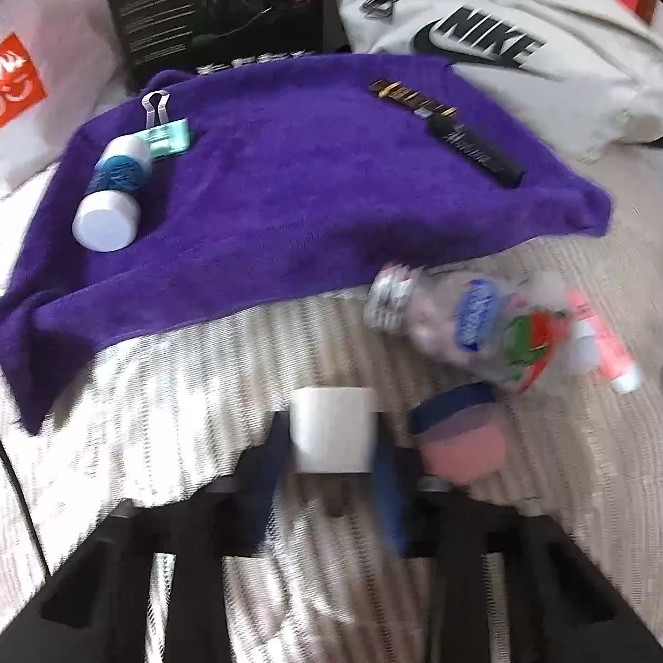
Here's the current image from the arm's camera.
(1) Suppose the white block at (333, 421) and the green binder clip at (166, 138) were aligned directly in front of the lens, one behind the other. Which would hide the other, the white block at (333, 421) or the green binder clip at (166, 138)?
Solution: the white block
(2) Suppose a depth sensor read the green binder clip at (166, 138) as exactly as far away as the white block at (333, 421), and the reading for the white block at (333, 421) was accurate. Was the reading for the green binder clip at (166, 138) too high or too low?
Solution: too low
